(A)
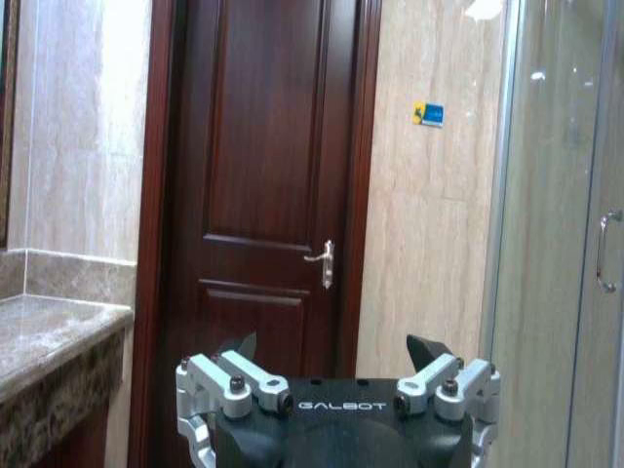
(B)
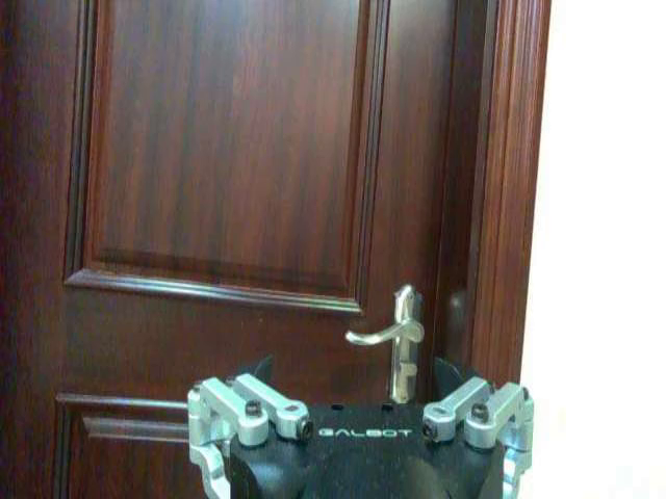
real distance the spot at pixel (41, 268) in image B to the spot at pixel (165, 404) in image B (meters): 0.2
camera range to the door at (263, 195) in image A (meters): 1.2
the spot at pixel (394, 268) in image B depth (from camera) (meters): 0.5
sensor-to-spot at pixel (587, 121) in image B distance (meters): 0.5
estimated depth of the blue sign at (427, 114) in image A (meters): 1.2
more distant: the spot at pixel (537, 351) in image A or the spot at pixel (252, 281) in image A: spot at pixel (252, 281) in image A
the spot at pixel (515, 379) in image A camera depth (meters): 1.1
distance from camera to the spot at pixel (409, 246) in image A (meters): 1.2
